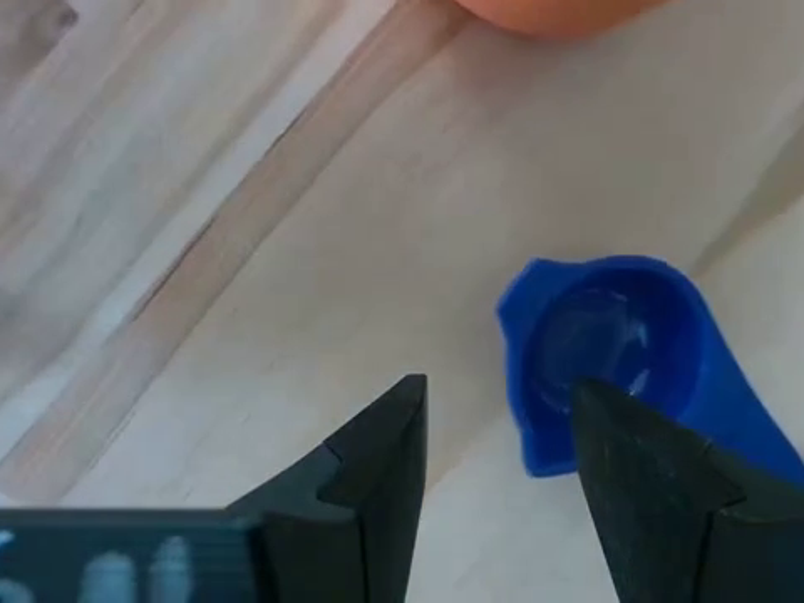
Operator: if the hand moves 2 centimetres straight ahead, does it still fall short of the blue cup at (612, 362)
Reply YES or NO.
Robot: YES
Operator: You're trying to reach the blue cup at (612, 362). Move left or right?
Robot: right
